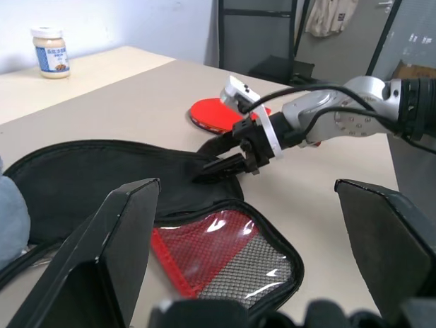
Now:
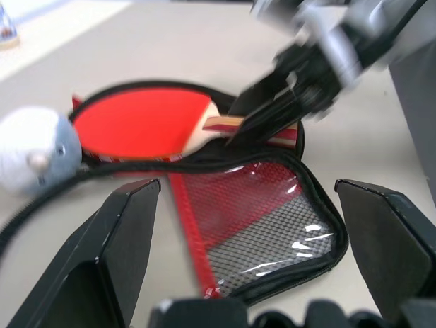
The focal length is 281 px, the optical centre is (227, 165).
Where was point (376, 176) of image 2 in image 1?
hidden
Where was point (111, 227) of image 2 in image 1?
on the gripper
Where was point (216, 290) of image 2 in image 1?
out of view
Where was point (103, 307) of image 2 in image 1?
on the gripper
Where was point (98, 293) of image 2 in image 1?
on the gripper
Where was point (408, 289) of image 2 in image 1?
on the gripper
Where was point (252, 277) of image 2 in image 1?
out of view
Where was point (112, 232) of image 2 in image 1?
on the gripper
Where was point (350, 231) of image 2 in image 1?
on the gripper
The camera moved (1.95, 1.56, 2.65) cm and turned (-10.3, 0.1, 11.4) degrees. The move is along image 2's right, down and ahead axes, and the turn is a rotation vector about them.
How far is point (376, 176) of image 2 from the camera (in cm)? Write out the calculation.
In image 1: hidden, so can't triangulate
Depth by eye ≈ 26.4 cm
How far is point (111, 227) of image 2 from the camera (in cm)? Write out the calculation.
In image 1: it moves with the camera, so can't triangulate
Depth by eye ≈ 6.5 cm
